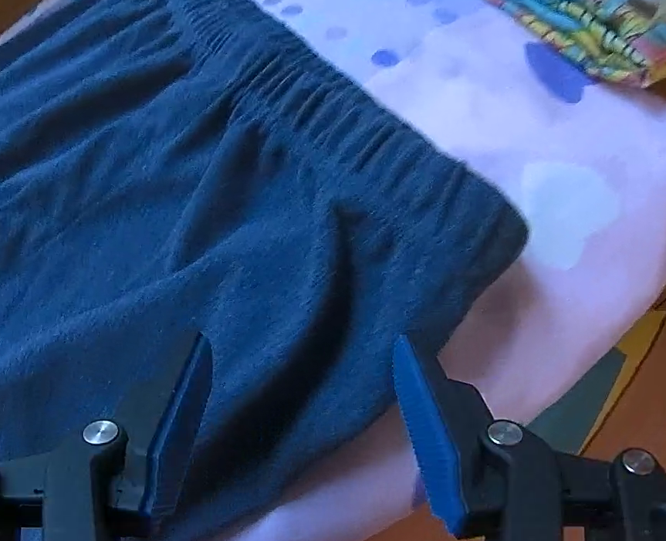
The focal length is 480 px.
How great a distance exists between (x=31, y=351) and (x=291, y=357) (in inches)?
4.98

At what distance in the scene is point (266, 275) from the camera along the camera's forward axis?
174 millimetres

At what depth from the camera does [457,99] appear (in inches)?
8.13

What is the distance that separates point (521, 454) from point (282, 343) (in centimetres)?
9.4

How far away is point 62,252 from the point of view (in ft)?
0.68

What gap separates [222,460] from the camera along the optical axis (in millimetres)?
152

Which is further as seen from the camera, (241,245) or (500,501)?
(241,245)

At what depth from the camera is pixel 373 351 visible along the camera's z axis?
0.15m

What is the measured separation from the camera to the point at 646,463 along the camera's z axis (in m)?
0.07

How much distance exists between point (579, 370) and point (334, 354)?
0.300 ft

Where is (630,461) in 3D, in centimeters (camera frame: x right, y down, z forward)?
(5.5, 3.6, 7.0)

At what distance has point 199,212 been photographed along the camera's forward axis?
0.19 metres

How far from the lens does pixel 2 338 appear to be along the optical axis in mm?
196

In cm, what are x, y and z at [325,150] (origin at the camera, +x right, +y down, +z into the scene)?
(-0.3, -4.7, 18.6)

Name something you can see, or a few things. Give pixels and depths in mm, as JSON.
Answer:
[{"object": "lilac sheet", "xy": [596, 163], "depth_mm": 179}, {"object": "gathered elastic waistband", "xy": [304, 72], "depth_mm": 205}]

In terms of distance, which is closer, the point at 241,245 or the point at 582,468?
the point at 582,468

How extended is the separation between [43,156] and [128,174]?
0.07m

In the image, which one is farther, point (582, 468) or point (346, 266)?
point (346, 266)
